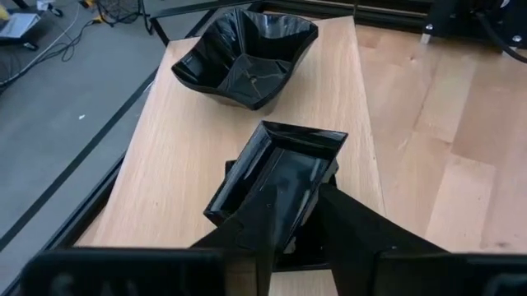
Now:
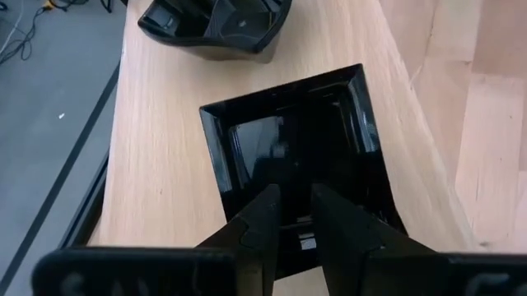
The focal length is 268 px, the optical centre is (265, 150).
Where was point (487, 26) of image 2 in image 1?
[468, 115]
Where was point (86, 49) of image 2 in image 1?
[120, 63]
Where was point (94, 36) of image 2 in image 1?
[130, 53]
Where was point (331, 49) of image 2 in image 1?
[319, 113]
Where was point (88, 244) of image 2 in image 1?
[78, 241]
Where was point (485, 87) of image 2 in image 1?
[460, 167]
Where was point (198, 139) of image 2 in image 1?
[197, 165]
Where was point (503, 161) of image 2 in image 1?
[467, 237]
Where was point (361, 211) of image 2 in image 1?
on the gripper
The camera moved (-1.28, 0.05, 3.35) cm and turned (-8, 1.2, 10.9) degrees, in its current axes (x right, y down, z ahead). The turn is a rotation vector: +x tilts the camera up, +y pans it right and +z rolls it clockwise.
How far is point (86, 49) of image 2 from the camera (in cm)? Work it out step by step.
Same point in image 1: (120, 63)
Lens distortion: small
Corrected for the turn = (120, 63) rotated by (8, -1.2, -10.9) degrees = (87, 50)
Parallax in x = 87 − 86 = 1 px, too small to triangulate
Depth by eye ≈ 200.2 cm
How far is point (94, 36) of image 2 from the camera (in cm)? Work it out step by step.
Same point in image 1: (130, 53)
Lens distortion: small
Corrected for the turn = (130, 53) rotated by (8, -1.2, -10.9) degrees = (94, 38)
Parallax in y = 38 − 36 = 2 px, too small to triangulate
Depth by eye ≈ 203.6 cm
